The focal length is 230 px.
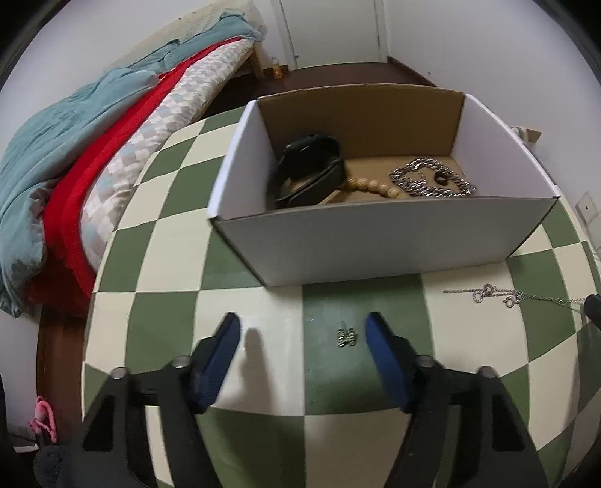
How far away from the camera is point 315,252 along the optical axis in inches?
4.22

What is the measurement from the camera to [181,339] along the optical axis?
0.14 meters

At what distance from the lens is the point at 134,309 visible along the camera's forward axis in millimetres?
156

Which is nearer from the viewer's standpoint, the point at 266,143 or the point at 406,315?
the point at 406,315

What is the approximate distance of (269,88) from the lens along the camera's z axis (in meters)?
1.44

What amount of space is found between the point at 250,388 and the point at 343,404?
0.178 feet

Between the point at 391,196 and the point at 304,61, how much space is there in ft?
7.27

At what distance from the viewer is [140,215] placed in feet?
0.71

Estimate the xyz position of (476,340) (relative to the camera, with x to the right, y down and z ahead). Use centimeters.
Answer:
(10.6, 5.2, 10.4)

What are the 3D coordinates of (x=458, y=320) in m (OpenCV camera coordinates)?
(0.095, 0.040, 0.112)

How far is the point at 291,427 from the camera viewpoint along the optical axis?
102 mm

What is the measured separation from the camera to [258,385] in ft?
0.38

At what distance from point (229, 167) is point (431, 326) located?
0.14 metres

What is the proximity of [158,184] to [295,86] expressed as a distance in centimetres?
160.4

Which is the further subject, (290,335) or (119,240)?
(119,240)

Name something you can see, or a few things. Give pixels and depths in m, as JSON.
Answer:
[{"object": "earrings", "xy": [346, 337], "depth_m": 0.123}, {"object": "box", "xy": [376, 240], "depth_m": 0.099}]

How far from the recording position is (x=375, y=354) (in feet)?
0.31

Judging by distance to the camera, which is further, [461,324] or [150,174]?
[150,174]
